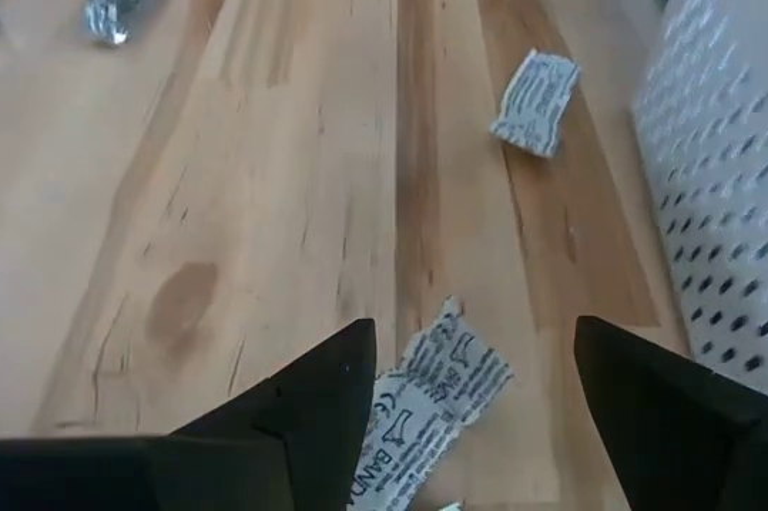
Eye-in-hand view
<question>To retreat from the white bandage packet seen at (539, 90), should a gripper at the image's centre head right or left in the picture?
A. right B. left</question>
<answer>B. left</answer>
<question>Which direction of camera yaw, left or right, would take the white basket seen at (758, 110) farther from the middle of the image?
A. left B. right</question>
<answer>A. left</answer>
